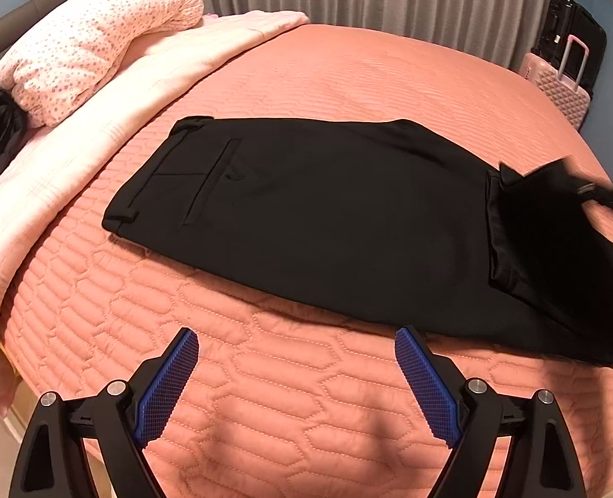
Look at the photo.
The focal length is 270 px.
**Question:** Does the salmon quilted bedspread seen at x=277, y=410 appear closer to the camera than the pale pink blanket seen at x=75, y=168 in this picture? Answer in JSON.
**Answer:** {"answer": true}

